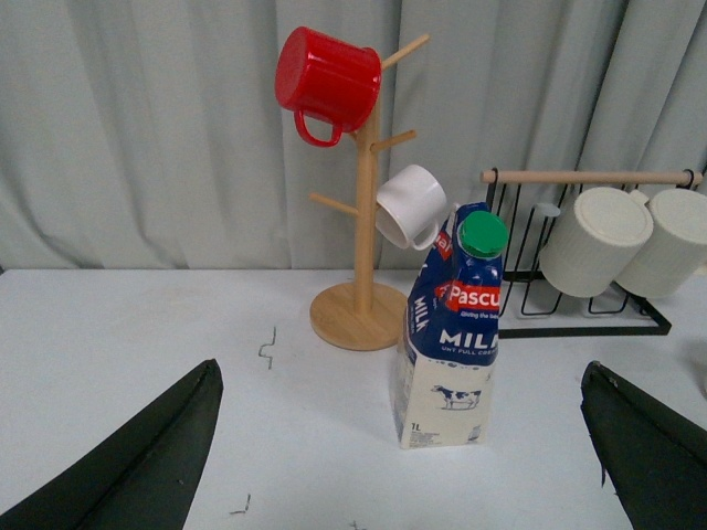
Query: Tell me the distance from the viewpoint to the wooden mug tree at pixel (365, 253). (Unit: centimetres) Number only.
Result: 48.1
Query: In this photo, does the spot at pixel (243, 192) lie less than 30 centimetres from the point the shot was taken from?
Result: no
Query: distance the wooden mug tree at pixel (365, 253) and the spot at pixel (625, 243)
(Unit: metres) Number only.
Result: 0.253
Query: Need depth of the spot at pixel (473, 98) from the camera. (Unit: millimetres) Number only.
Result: 480
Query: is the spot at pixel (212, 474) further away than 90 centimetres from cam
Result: no
